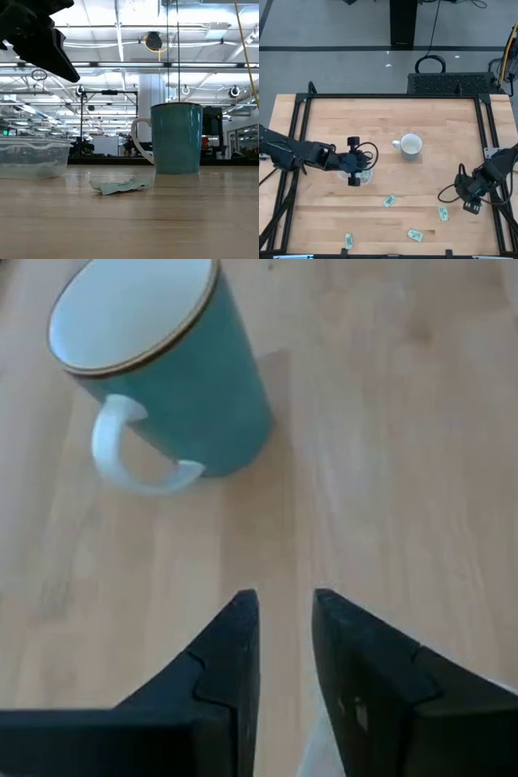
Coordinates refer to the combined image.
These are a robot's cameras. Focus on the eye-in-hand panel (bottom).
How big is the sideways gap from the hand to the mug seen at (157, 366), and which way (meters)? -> Left: 0.047 m.
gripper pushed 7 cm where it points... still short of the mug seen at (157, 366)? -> Yes.
